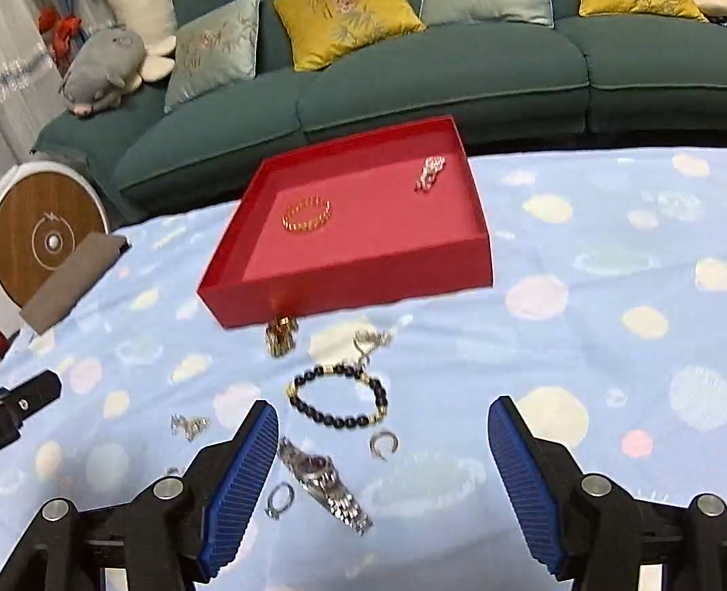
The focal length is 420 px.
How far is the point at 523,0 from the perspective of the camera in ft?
3.055

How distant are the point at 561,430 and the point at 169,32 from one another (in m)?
2.002

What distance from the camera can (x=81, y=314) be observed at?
0.456 metres

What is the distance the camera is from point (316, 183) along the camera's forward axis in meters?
0.512

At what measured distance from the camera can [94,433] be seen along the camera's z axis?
0.317 m

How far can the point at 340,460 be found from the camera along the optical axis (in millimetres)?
245

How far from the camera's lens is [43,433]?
13.21 inches

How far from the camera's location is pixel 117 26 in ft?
3.843

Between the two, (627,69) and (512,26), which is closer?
(627,69)

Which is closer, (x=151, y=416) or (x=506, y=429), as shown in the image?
(x=506, y=429)

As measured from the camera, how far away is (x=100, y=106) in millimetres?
1114

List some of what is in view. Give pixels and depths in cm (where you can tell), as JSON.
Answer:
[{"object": "silver watch", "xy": [323, 482], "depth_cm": 23.1}, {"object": "red tray", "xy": [353, 299], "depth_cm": 32.5}, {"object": "black bead bracelet", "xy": [338, 397]}, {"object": "gold bracelet", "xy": [307, 214]}]

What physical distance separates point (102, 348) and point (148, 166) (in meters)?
0.923

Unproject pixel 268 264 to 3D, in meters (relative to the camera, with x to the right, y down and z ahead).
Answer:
(-0.097, -0.031, 0.417)

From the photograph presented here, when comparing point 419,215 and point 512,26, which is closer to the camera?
point 419,215

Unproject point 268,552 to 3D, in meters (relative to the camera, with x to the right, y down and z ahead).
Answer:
(-0.058, 0.152, 0.210)

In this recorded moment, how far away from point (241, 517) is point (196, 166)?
117.2 centimetres

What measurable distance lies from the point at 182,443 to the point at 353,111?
33.08 inches
